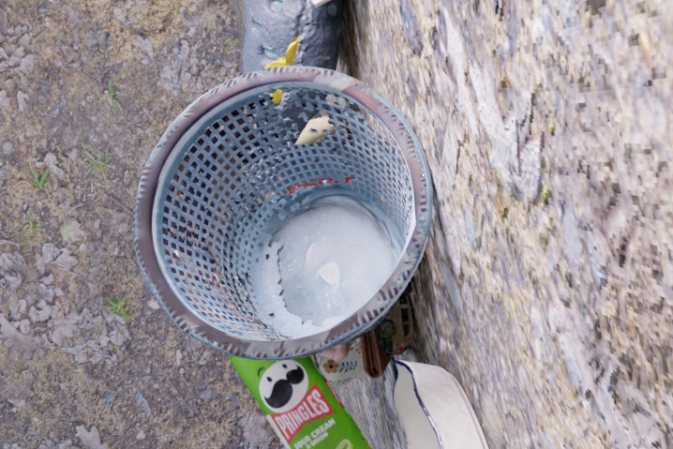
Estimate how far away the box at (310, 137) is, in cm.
99.4
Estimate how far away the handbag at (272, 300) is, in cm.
95.1
